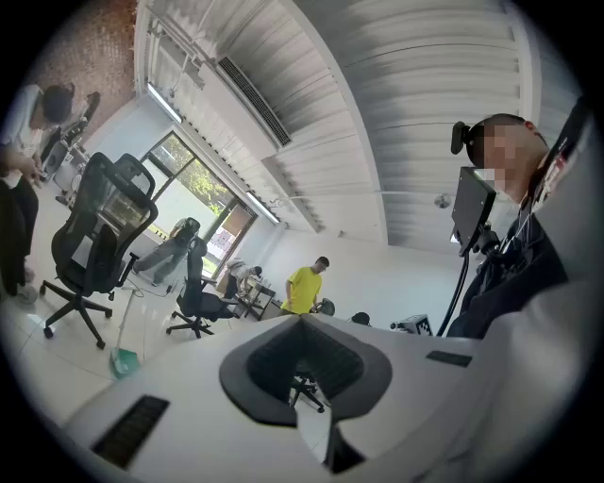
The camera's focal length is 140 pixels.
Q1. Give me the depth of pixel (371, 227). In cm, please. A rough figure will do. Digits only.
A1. 387

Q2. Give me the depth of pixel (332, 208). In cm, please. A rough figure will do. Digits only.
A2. 398

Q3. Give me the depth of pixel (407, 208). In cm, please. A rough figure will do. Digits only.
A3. 264

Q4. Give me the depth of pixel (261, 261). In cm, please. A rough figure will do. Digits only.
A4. 589

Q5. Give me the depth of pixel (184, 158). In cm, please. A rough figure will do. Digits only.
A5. 374

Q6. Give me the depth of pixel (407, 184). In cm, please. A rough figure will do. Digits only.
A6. 219

